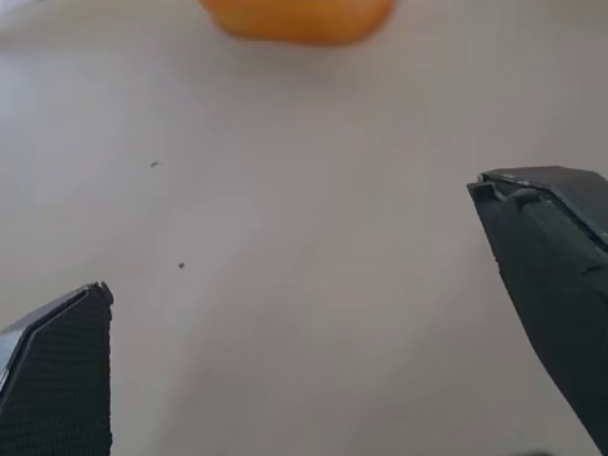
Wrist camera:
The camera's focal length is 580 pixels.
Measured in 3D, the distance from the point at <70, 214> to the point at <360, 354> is 11 cm.
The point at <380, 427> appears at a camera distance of 13 cm.
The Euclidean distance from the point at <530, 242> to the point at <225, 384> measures 9 cm.
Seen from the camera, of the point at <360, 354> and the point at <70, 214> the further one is the point at <70, 214>.
